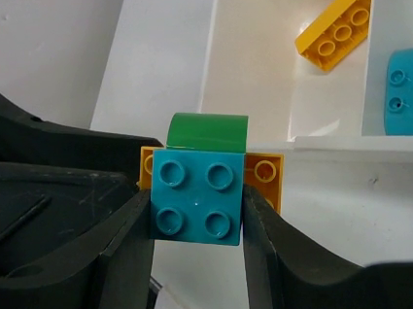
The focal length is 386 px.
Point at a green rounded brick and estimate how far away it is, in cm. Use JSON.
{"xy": [208, 131], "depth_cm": 15.2}
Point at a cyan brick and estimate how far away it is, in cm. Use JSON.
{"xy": [196, 196], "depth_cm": 12.8}
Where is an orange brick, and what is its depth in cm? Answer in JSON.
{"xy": [263, 177], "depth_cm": 15.7}
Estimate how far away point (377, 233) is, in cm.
25.9
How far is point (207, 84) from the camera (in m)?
0.29
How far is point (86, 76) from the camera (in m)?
0.74
